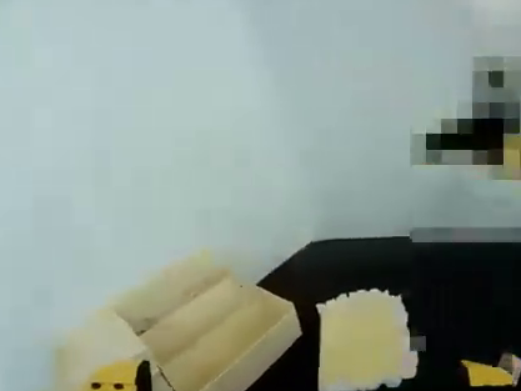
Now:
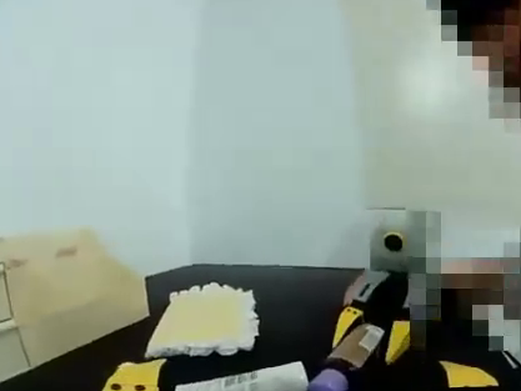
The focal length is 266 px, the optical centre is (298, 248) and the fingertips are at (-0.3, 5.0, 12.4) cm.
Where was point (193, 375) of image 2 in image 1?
out of view
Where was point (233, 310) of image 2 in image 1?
[387, 325]
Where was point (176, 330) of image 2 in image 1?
[341, 364]
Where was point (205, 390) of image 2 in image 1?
out of view
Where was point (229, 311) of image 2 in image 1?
[384, 328]
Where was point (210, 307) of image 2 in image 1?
[364, 323]
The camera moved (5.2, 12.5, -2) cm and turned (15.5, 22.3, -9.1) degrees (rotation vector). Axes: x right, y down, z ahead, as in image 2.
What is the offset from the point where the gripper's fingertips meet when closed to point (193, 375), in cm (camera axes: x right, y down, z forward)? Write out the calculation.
In image 1: out of view, so can't triangulate
Depth by eye ≈ 20.9 cm
Right of the camera ≈ -9.6 cm
Down from the camera ≈ 11.6 cm
Offset = (right, down, depth) − fingertips = (-9.6, 11.6, 20.9) − (-0.3, 5.0, 12.4) = (-9.3, 6.6, 8.5) cm
If I closed now, would that point be between the fingertips? no
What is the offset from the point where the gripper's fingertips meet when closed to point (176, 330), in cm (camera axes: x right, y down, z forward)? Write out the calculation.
In image 1: (341, 364)
Lens distortion: noticeable, but triangulation still works here
Corrected for the turn = (341, 364) rotated by (-15.5, -22.3, 9.1) degrees = (204, 468)
Parallax in y = 468 − 330 = 138 px
Pixels from centre = 468 − 248 = 220 px
Depth = (focal length × move down − pixels from centre × move ahead) ÷ parallax = (266 × 12.5 − 220 × (-2)) ÷ 138 = (3325 − (-440)) ÷ 138 = 3765 ÷ 138 = 27.3 cm
Right of the camera ≈ -14.0 cm
Down from the camera ≈ 9.4 cm
Offset = (right, down, depth) − fingertips = (-14.0, 9.4, 27.3) − (-0.3, 5.0, 12.4) = (-13.7, 4.4, 14.9) cm
If I closed now, would that point be between the fingertips? no
